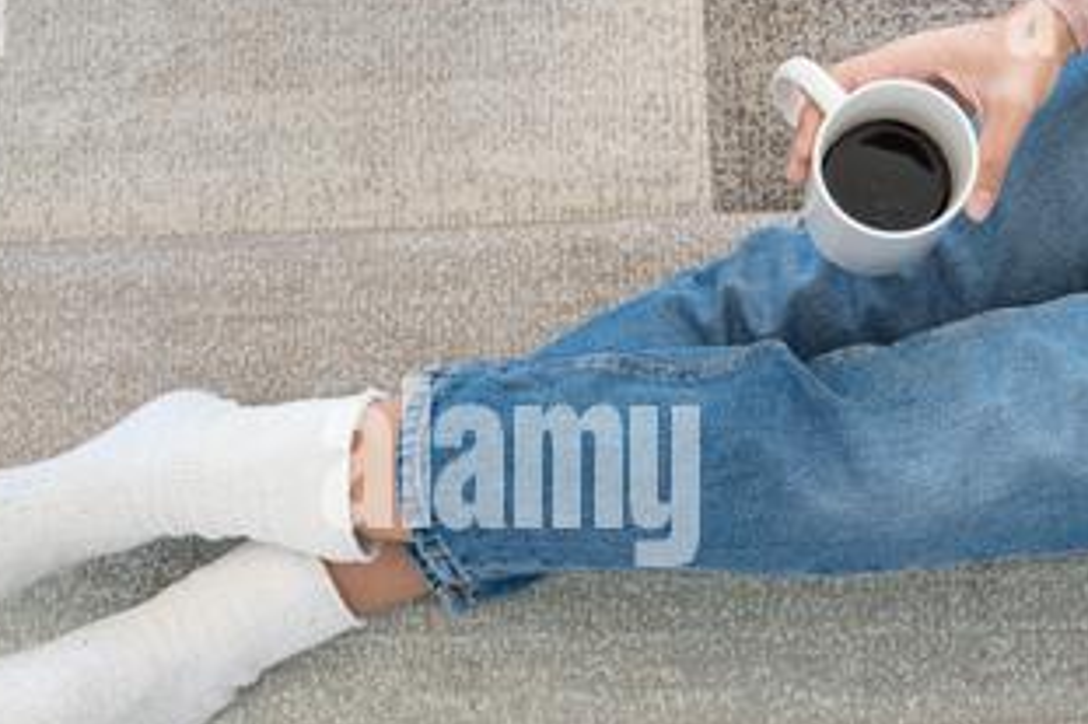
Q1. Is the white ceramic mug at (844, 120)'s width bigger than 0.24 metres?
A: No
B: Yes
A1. A: No

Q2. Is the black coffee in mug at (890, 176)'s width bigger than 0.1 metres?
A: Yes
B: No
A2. B: No

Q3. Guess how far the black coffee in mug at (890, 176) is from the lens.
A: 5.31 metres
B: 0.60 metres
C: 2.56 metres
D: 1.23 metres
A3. D: 1.23 metres

